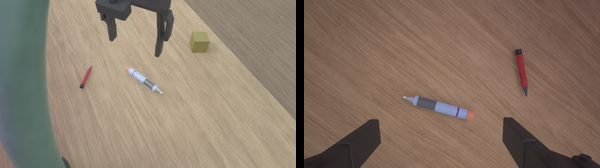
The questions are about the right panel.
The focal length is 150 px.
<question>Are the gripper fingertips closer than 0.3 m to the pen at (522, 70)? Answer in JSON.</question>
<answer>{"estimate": true}</answer>
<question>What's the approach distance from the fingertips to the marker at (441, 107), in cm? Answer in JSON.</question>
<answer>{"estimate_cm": 13.0}</answer>
